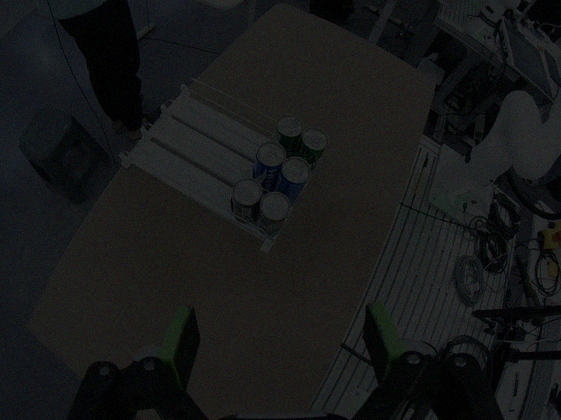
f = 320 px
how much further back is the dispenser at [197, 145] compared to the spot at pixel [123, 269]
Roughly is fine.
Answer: I'd say 103 millimetres.
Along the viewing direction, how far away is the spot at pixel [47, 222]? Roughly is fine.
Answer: Roughly 1373 millimetres from the viewpoint.
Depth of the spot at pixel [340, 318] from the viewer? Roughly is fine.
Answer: The camera is 617 millimetres from the spot at pixel [340, 318].
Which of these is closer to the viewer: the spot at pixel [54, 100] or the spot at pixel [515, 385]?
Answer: It looks like the spot at pixel [515, 385] is nearer.
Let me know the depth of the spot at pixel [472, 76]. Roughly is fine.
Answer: 1826 millimetres, roughly.
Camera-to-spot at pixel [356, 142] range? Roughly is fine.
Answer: I'd estimate 761 millimetres.
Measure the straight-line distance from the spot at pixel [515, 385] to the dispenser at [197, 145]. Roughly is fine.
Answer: They're about 1173 millimetres apart.
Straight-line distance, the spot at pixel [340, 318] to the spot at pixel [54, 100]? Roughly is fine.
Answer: Somewhere around 2142 millimetres.
